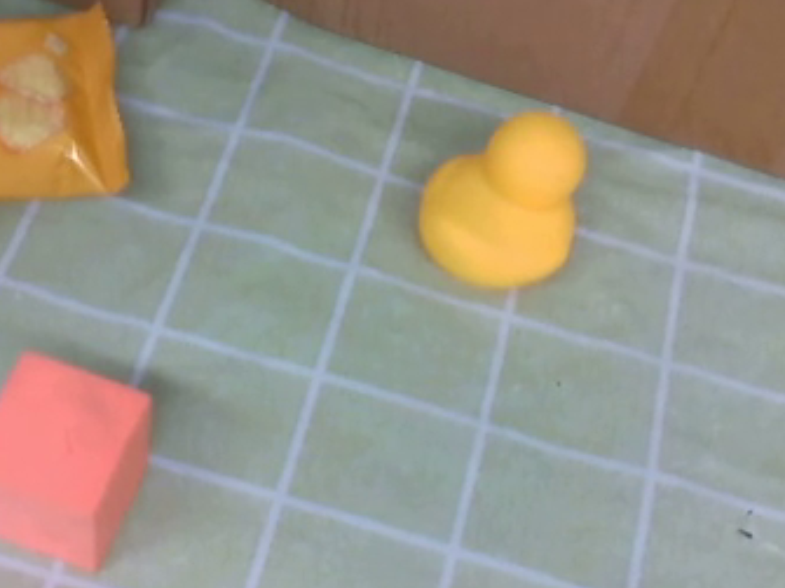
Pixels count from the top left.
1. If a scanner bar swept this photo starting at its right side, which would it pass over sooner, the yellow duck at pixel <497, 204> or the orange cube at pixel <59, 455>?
The yellow duck.
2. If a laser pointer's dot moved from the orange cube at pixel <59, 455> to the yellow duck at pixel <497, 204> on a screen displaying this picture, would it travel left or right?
Right.
